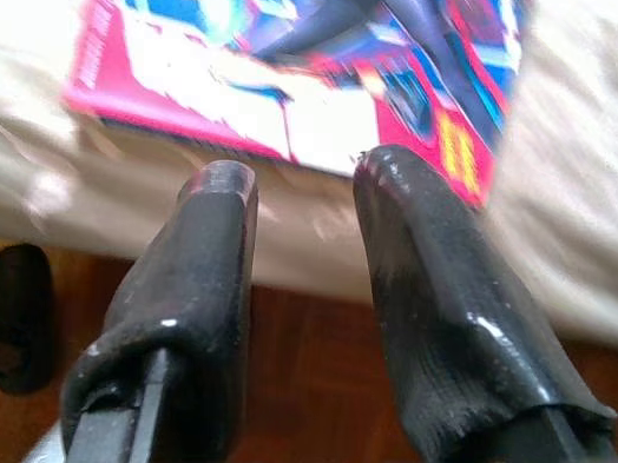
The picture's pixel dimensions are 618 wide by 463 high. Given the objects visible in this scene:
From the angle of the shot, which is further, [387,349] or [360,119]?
[360,119]

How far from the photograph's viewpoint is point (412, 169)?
81 millimetres

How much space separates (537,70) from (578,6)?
0.123ft

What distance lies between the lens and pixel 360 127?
0.230m

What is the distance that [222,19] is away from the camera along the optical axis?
0.734 feet

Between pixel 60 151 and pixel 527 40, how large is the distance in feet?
0.786

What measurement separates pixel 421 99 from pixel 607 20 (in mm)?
101

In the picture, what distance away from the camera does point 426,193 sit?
0.073m

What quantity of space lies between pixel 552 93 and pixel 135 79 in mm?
205

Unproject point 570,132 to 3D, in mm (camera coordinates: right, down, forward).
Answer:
(130, -50, 238)

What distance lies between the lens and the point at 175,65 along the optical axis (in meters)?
0.223

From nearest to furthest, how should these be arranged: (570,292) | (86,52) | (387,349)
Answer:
(387,349) < (86,52) < (570,292)

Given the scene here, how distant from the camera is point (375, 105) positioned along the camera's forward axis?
0.756ft

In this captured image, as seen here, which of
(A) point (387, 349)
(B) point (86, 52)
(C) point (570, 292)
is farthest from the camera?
(C) point (570, 292)

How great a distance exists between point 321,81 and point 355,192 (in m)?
0.136

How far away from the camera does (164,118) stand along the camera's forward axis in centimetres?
22.4

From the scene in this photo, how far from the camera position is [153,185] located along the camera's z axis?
23.9 cm

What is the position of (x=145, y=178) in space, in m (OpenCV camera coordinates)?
(-0.084, -0.027, 0.237)

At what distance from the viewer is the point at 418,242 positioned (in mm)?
66

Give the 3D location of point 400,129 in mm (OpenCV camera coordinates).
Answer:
(44, -50, 232)

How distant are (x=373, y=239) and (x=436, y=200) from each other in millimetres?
19

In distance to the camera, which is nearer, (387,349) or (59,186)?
(387,349)

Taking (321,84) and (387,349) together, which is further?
(321,84)
